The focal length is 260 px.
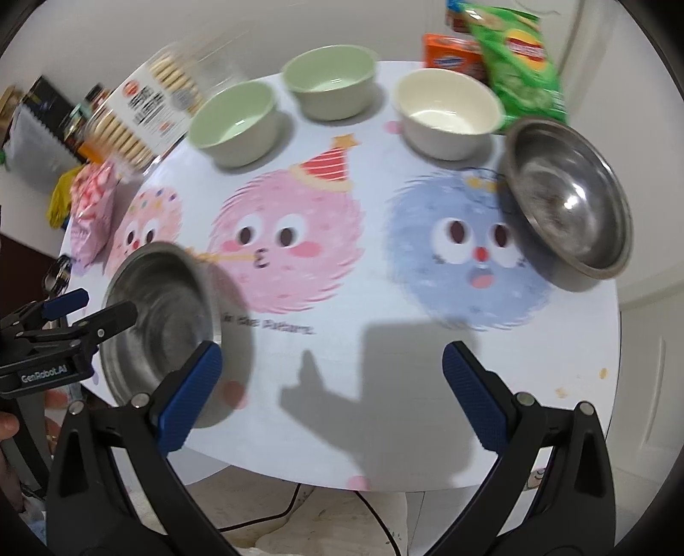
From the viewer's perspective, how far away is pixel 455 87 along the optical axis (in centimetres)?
22.5

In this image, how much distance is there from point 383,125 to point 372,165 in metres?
0.07

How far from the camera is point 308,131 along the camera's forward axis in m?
0.29

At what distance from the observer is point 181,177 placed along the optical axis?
1.042 ft

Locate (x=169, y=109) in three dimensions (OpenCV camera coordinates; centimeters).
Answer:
(-25.4, -25.1, 30.1)

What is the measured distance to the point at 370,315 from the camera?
0.721ft

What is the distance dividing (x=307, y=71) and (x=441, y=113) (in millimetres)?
185

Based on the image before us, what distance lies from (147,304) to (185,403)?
239 mm

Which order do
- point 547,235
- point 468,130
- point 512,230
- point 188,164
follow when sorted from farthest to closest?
point 188,164, point 468,130, point 512,230, point 547,235

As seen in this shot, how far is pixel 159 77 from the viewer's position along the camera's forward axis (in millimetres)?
256

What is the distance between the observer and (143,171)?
337 mm

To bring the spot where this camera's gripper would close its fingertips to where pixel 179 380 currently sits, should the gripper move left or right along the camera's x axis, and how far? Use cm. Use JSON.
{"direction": "left", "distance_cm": 5.4}

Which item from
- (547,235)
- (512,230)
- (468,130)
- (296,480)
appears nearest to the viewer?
(547,235)

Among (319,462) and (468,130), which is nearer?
(319,462)

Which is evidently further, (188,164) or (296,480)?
(188,164)

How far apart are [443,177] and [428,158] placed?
2.9cm

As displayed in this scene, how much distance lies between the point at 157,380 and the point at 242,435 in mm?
122

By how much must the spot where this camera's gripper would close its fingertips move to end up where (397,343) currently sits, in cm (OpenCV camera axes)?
(5.5, 2.6, 8.0)

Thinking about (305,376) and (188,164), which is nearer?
(305,376)

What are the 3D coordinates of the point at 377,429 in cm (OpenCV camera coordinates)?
(4.0, 13.6, 19.1)

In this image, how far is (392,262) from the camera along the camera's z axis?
229 millimetres

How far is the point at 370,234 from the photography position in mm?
240

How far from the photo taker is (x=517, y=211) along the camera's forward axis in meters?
0.22

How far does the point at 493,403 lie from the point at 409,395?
14.6 centimetres

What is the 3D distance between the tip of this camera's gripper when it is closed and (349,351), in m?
0.09

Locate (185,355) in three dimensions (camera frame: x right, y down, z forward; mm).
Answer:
(-154, 92, 237)

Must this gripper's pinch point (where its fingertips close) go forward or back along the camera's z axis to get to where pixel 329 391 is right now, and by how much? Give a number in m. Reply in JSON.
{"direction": "forward", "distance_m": 0.078}
